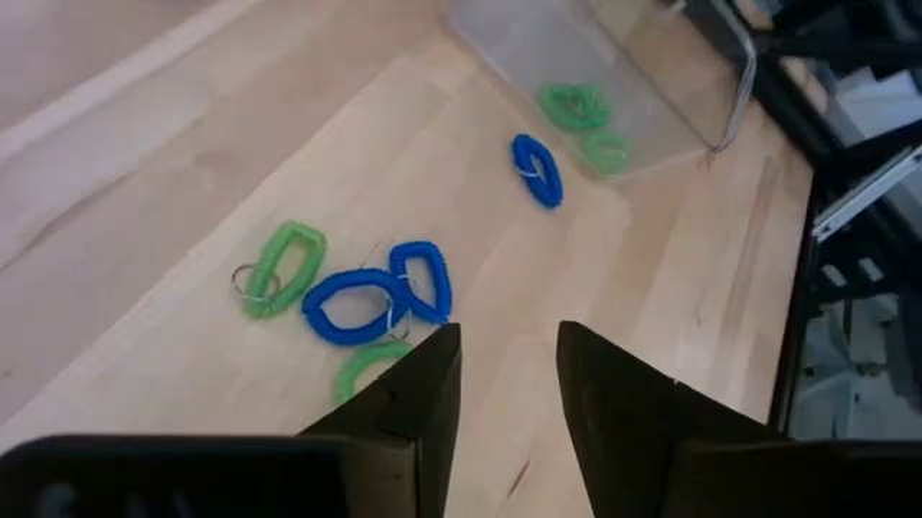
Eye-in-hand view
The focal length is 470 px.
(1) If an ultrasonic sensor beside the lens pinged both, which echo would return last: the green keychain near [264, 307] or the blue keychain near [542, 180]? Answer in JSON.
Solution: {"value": "the blue keychain"}
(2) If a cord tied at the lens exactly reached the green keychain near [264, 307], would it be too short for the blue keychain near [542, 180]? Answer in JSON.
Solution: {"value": "yes"}
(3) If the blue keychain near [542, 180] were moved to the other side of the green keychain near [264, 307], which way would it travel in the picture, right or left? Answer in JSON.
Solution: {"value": "left"}
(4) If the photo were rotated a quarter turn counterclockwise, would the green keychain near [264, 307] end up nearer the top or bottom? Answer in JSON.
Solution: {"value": "bottom"}
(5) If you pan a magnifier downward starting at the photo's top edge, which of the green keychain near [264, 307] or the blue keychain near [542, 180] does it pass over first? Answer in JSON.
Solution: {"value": "the blue keychain"}
